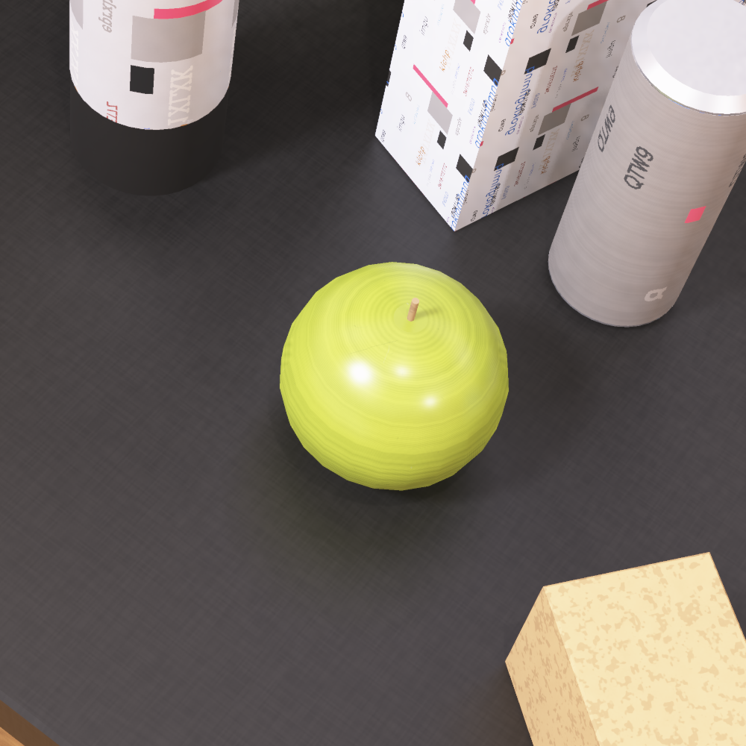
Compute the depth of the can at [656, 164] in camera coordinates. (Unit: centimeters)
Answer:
61.5
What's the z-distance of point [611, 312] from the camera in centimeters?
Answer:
68.7
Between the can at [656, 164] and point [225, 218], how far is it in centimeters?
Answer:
17.5
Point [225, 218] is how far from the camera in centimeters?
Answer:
70.0
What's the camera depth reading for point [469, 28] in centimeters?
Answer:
63.8
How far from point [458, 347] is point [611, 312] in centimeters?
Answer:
10.8
